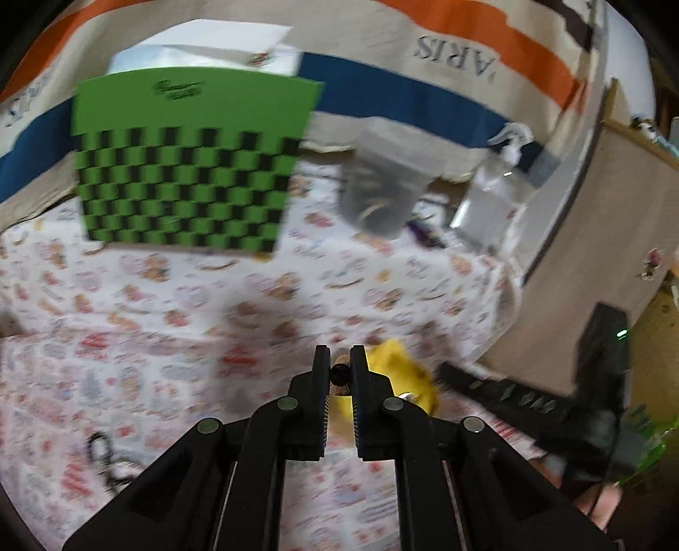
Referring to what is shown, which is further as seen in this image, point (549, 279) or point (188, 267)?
point (549, 279)

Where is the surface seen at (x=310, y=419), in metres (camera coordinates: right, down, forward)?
(-0.009, 0.042, 0.074)

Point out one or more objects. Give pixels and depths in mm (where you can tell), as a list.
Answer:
- clear spray bottle (496, 186)
- cardboard wall (594, 237)
- copper-coloured fringe (341, 390): 113 mm
- translucent plastic container (382, 186): 242 mm
- jewelry box (403, 381): 283 mm

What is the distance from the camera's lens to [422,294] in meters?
0.327

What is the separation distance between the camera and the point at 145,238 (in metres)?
0.158

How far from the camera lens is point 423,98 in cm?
24.2

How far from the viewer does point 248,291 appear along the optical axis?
25.2cm

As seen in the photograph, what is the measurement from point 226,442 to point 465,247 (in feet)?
1.239

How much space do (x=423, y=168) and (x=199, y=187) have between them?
201mm

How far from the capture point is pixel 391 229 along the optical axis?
0.913ft

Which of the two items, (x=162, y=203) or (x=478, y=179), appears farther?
(x=478, y=179)

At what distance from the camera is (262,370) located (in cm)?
26.2

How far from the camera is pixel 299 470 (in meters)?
0.194

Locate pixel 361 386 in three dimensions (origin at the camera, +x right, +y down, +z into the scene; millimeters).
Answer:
(8, 36, 89)

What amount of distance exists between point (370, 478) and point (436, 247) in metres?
0.277

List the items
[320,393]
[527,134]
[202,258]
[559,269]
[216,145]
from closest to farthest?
[320,393] < [216,145] < [202,258] < [527,134] < [559,269]

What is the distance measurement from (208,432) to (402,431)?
2.32 inches

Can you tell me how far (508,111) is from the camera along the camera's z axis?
0.249 m
